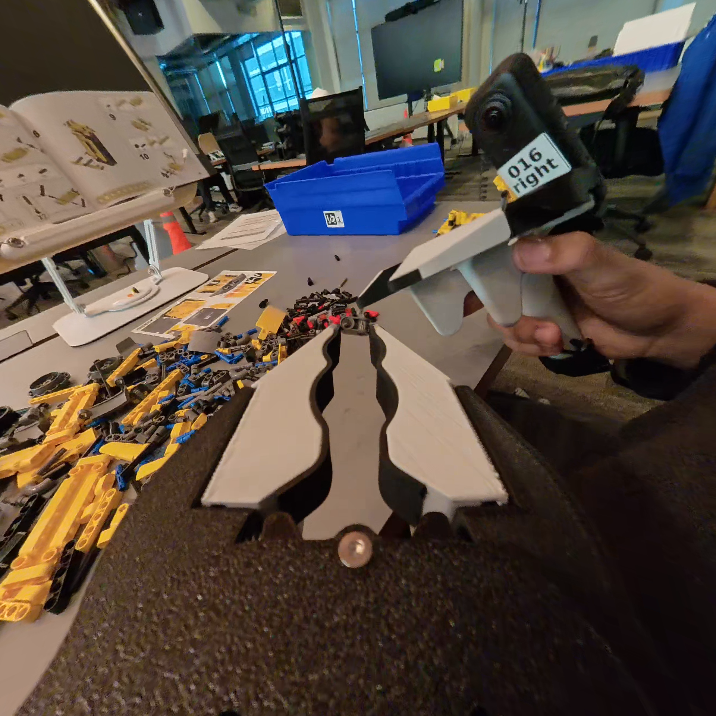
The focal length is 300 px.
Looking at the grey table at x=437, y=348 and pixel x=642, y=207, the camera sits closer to the grey table at x=437, y=348.
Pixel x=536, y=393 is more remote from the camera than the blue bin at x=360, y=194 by 60 cm.
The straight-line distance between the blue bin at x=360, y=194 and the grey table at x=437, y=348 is 36 cm.
